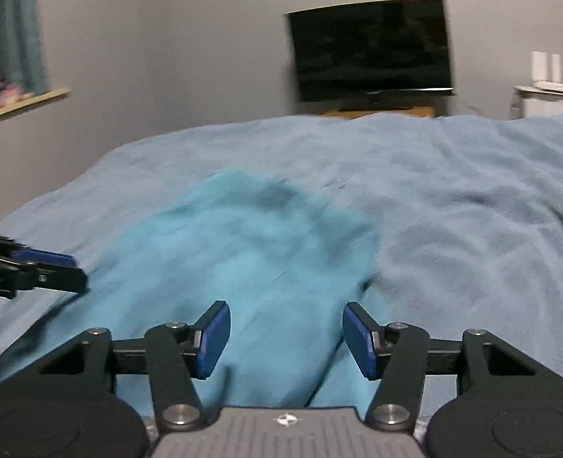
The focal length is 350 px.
Operator: Estimate the true distance between pixel (x=77, y=93) and pixel (x=490, y=89). I need it in m. Digits only.
Robot: 2.45
Operator: What's the depth of pixel (x=205, y=99) in this frame? I need it in m. Digits only.
Robot: 2.30
Operator: depth of pixel (x=558, y=277)
I need it in m. Digits only.
Robot: 0.27
Operator: Which has the lower depth value, pixel (x=490, y=89) or pixel (x=83, y=106)?
Robot: pixel (x=490, y=89)
Operator: Given pixel (x=479, y=369) and pixel (x=372, y=80), return the one farther from the camera.
Robot: pixel (x=372, y=80)
Operator: Could you work out the distance between pixel (x=479, y=369) and pixel (x=83, y=106)? I need it in m. Digits only.
Robot: 2.42
Operator: From this vantage point, how far off is pixel (x=77, y=93)? I need it in m. Digits only.
Robot: 1.86
Operator: what's the real distance pixel (x=205, y=99) to pixel (x=372, y=80)
I need it in m. Digits only.
Robot: 1.15
